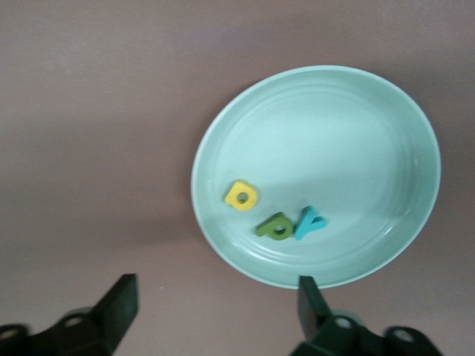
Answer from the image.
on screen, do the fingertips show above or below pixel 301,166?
below
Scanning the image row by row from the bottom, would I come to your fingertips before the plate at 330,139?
yes
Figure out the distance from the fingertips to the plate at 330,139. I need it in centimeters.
~14.6 centimeters
